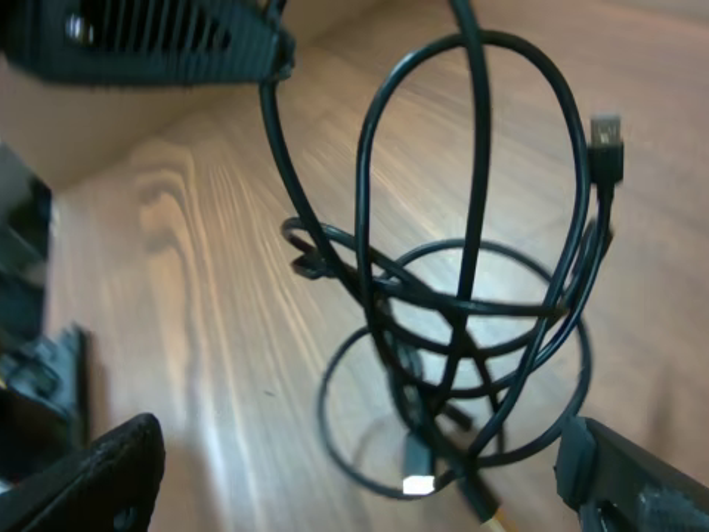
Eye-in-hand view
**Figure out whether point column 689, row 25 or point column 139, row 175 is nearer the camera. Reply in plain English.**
I'd say point column 689, row 25.

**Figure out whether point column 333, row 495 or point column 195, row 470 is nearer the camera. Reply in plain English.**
I'd say point column 333, row 495.

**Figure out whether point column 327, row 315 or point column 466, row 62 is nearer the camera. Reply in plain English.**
I'd say point column 327, row 315.

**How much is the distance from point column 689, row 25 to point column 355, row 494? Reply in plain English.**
Straight line: 57.2 cm.

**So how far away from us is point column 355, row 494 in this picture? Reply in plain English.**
Approximately 31.5 cm.

